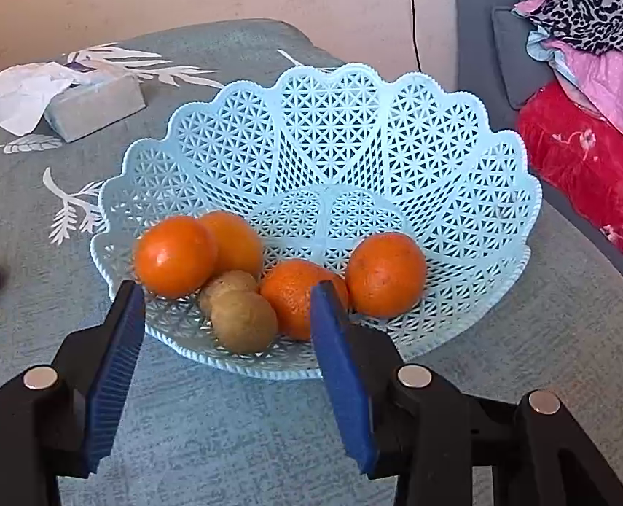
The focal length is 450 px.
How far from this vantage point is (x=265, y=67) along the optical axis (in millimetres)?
462

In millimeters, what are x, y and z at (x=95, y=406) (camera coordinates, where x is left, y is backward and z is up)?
(38, -73, -30)

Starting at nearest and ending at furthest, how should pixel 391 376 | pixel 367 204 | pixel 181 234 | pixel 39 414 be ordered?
pixel 39 414 → pixel 391 376 → pixel 181 234 → pixel 367 204

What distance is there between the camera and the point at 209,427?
172 millimetres

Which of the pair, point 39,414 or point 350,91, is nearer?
point 39,414

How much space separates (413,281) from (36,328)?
0.192m

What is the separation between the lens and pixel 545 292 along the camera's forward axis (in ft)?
0.673

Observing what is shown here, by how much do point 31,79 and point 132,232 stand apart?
260mm

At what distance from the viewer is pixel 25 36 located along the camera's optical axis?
2.823 ft

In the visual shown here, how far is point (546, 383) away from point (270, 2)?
47.08 inches

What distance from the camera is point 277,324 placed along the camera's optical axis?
0.175 metres

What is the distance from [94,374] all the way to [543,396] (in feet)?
0.291

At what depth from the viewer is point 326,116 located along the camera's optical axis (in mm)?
285

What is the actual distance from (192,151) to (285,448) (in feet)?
0.603

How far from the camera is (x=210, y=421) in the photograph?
0.573 ft

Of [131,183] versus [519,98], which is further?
[519,98]

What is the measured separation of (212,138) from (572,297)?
0.758 feet

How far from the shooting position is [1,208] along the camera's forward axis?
0.288 metres

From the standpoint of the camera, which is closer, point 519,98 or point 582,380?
point 582,380

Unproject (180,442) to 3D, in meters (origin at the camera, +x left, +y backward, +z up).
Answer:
(0.049, -0.166, -0.079)

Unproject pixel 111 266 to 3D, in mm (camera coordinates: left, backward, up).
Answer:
(85, -181, -8)

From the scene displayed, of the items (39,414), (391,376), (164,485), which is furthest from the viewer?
(164,485)

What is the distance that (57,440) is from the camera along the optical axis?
0.208 feet
